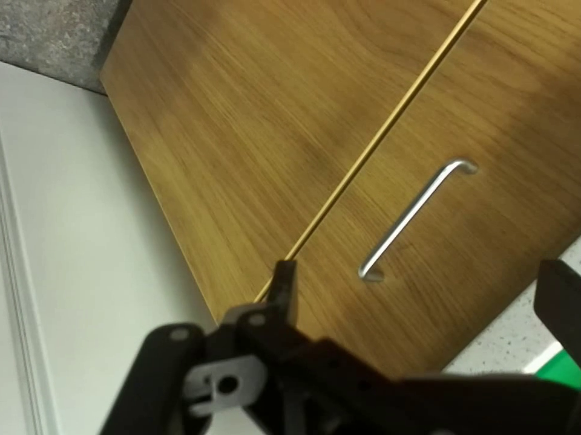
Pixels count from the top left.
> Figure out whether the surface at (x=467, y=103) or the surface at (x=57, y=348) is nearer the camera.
The surface at (x=467, y=103).
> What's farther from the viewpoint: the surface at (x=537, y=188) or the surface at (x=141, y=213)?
The surface at (x=141, y=213).
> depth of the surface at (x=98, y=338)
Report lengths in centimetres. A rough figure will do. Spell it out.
Forty-five centimetres.
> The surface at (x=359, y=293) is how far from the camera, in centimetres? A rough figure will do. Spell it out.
Thirty-three centimetres.
